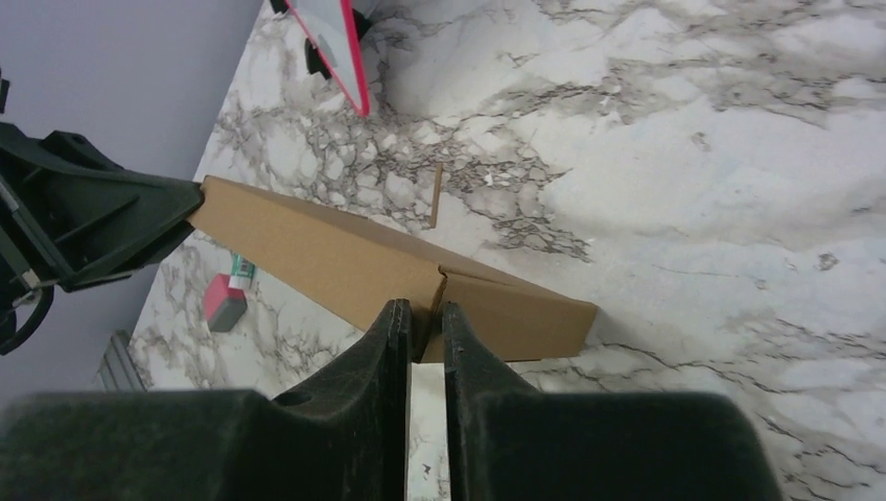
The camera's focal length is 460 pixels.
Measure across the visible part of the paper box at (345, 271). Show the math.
Physical size: about 22.3 cm
Endpoints: (193, 214), (570, 356)
Apparent size = sqrt((570 - 193)^2 + (356 - 214)^2) = 403 px
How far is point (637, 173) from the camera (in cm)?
24.8
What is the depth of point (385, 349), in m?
0.10
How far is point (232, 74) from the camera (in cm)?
63.7
